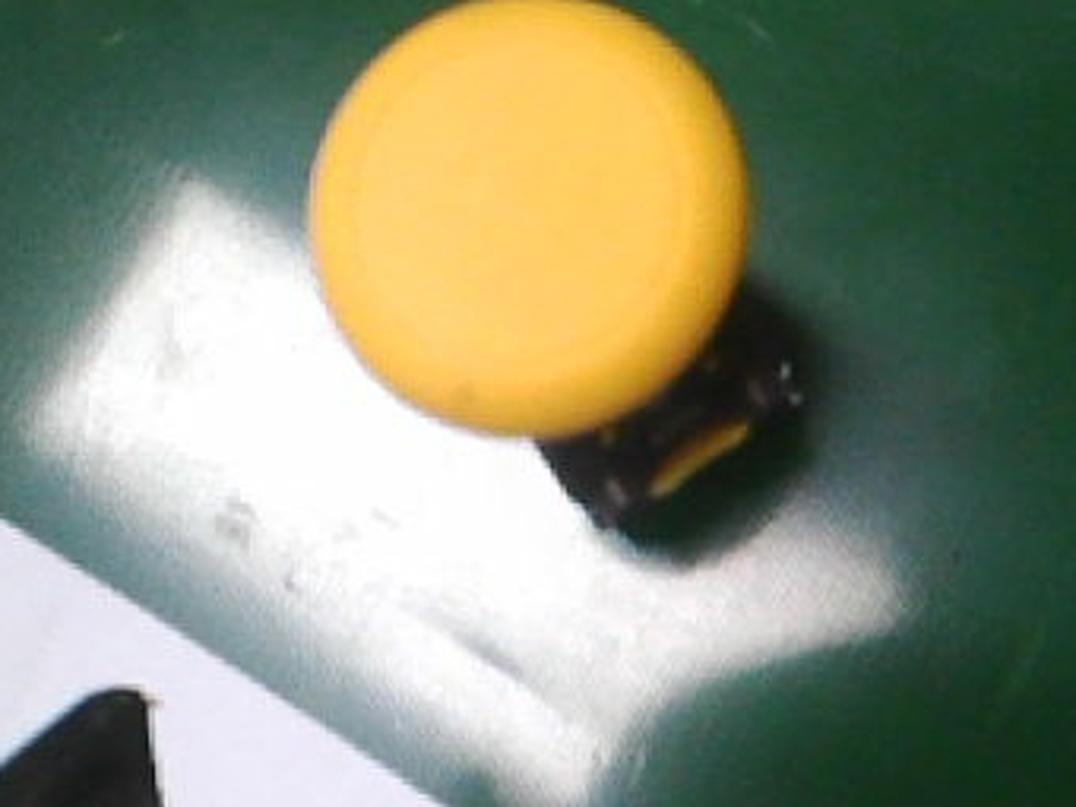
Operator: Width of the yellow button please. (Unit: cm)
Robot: about 4.0 centimetres
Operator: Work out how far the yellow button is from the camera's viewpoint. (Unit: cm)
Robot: about 13.7 centimetres
